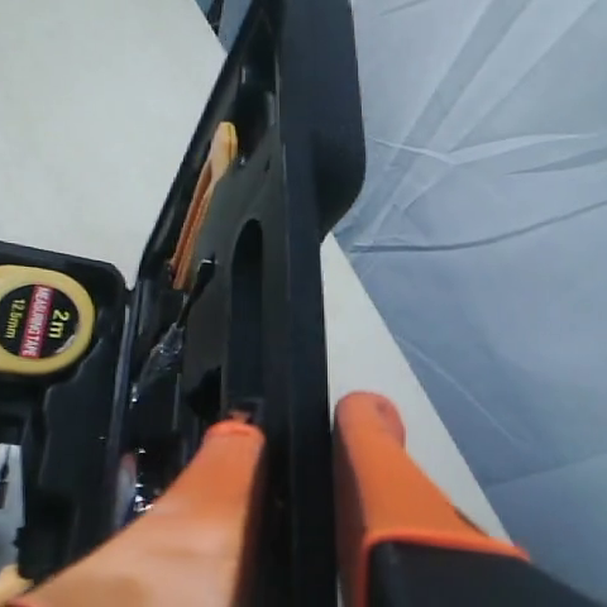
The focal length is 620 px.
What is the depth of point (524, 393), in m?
0.495
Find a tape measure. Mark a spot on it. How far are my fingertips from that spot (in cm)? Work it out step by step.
Where the fingertips would meet: pixel (302, 444), depth ≈ 12.0 cm
Tape measure: pixel (30, 328), depth ≈ 30.8 cm
Forward = object depth − fingertip depth = 30.8 − 12.0 = 18.8 cm
Right of the fingertips ≈ -13.4 cm
Down from the fingertips ≈ -0.8 cm
Straight-line distance = √(forward² + right² + down²) = √(18.8² + (-13.4)² + (-0.8)²) = 23.1 cm
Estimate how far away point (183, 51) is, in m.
0.482
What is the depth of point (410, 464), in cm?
9.1
